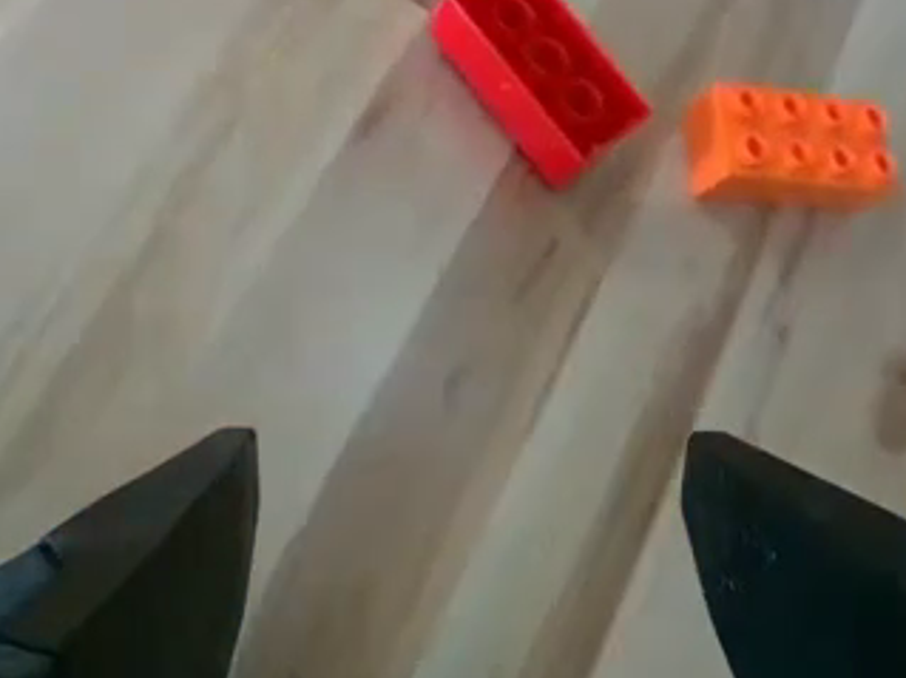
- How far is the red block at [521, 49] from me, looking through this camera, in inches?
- 10.4 inches from the camera.
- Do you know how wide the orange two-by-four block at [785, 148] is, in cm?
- It's about 3.4 centimetres across.
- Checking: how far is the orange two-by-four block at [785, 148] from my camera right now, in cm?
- About 28.1 centimetres from the camera.
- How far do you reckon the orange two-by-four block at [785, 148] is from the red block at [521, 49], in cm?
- It comes to 8.9 centimetres.
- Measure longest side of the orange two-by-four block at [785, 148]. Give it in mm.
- I'd guess 64 millimetres.
